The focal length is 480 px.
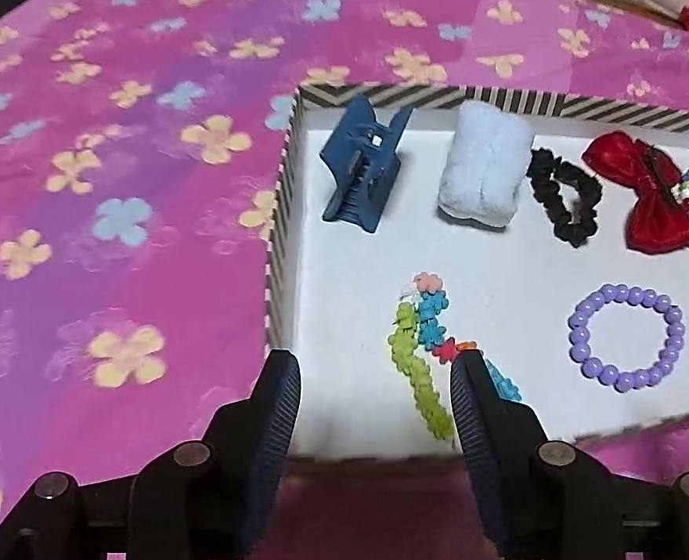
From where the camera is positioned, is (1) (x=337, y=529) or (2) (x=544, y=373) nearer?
(1) (x=337, y=529)

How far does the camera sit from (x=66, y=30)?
0.435 meters

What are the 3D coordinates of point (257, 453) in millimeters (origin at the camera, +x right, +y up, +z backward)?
(-16, -32, -84)

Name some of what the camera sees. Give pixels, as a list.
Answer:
- multicoloured flower bracelet (404, 348)

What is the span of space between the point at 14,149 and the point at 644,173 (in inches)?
18.48

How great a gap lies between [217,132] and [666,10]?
786 mm

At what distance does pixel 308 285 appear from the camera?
236mm

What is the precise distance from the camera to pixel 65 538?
0.059m

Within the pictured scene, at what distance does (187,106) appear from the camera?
0.334 m

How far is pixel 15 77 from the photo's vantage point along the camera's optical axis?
0.387 metres

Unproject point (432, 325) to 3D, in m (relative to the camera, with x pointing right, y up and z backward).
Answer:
(0.041, -0.021, -0.221)

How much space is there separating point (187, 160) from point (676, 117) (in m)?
0.358

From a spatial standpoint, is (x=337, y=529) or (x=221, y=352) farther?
(x=221, y=352)

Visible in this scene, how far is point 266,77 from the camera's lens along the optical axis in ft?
1.168

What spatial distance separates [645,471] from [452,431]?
0.094 m

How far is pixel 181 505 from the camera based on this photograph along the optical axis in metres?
0.068

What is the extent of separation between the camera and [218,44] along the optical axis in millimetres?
396

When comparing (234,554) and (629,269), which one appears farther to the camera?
(629,269)
